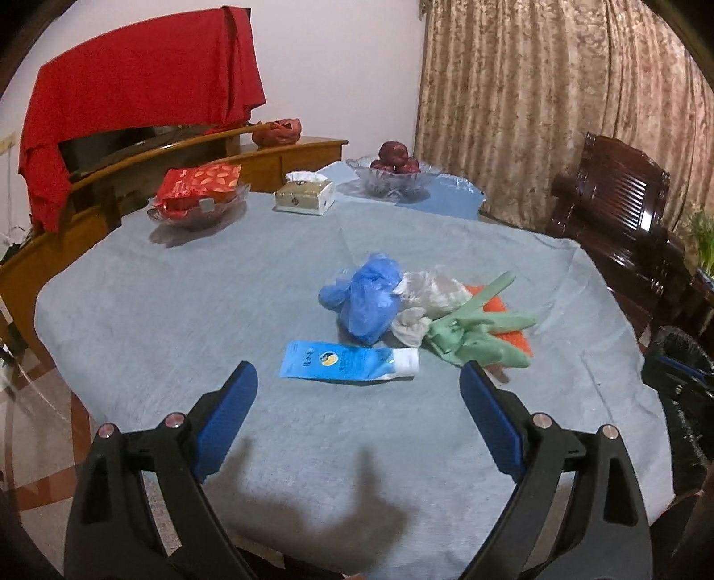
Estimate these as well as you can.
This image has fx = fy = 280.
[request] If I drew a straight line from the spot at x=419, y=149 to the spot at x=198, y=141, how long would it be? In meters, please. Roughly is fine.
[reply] 2.11 m.
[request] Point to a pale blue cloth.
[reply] x=179, y=321
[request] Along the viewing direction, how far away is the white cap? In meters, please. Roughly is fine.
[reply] 0.24 m.
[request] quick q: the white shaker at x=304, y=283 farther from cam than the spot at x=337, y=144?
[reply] Can't see any white shaker.
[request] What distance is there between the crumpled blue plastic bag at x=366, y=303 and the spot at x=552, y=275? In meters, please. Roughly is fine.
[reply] 0.38 m.
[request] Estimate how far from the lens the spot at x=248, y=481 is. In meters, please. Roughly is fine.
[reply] 0.17 m.
